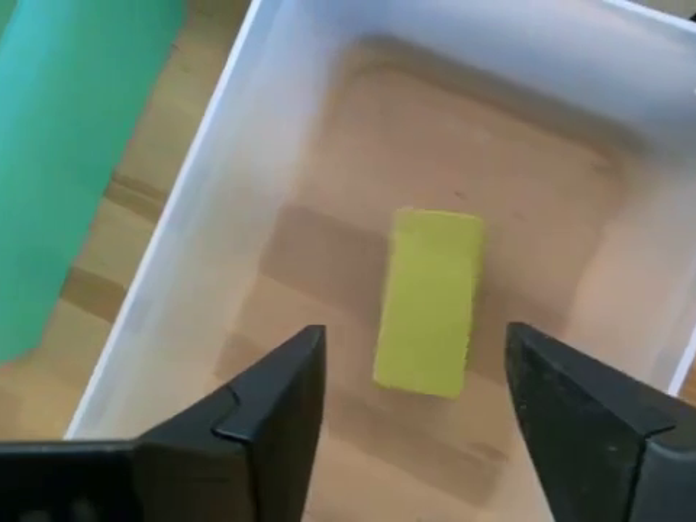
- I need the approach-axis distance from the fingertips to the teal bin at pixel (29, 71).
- 4.5 centimetres
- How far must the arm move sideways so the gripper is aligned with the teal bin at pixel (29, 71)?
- left 10.8 centimetres
